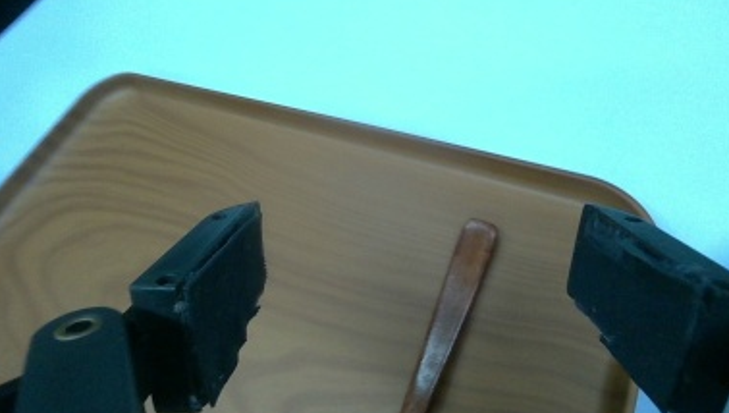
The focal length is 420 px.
Tell me the distance from the viewpoint to pixel (618,303). Use mm. Answer in JSON. Answer: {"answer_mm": 81}
So how far away from us is pixel (629,398) in this picture (mm)? Answer in JSON. Answer: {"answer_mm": 146}
the depth at pixel (436,8) (mm)? Answer in JSON. Answer: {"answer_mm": 283}
